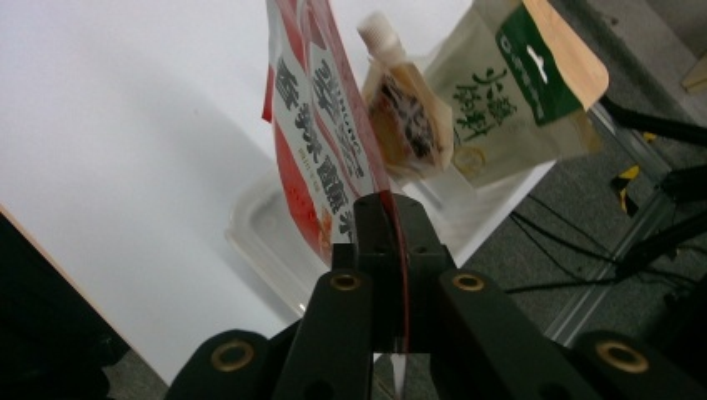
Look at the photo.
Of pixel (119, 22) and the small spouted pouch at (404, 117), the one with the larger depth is pixel (119, 22).
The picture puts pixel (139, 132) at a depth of 31.7 cm.
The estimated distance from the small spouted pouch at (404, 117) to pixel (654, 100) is 143.4 cm.
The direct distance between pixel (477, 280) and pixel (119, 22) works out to 39.2 cm.
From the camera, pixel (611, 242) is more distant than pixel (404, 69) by 112.8 cm.
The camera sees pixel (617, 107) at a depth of 120.7 cm.
